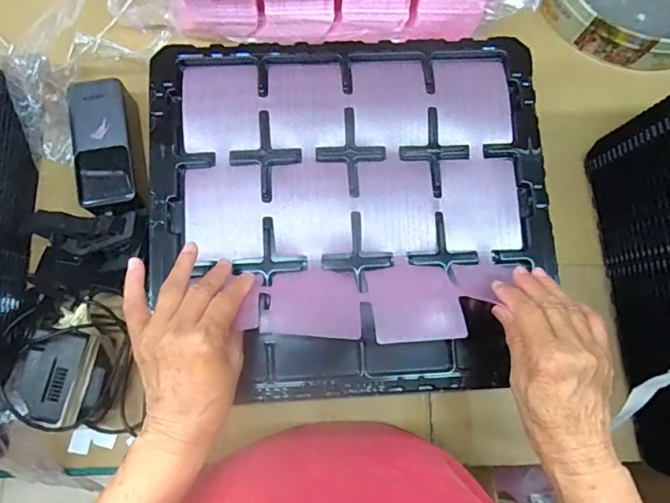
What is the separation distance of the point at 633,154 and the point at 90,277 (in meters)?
0.521

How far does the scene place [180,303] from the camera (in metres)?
0.356

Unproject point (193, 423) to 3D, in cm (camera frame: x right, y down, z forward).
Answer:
(-9.7, 11.8, 33.4)

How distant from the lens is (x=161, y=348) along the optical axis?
332 millimetres

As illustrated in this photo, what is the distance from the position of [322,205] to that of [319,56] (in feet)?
0.487

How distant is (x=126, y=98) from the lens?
0.482m

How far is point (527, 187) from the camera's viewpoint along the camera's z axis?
0.462 metres

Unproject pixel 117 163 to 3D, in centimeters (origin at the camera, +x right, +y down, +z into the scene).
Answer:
(-20.9, -8.4, 46.7)

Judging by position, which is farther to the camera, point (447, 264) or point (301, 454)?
point (447, 264)

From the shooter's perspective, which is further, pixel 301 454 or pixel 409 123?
pixel 409 123

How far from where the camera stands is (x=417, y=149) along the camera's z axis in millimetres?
469

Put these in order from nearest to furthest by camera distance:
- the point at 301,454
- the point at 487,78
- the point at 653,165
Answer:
the point at 301,454
the point at 653,165
the point at 487,78

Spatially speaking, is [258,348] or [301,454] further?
[258,348]

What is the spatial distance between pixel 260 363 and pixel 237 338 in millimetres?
72

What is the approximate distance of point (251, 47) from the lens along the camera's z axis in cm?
47.4

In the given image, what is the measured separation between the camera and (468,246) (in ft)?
1.490

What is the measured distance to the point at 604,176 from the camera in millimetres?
497

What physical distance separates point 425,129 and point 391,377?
0.236 metres

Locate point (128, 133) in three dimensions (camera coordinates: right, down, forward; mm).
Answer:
(-201, -115, 474)

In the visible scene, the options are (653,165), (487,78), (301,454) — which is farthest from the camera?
(487,78)

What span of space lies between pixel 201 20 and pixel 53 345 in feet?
1.145

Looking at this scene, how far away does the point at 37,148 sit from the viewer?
49.3 centimetres

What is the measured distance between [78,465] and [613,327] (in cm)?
54.9
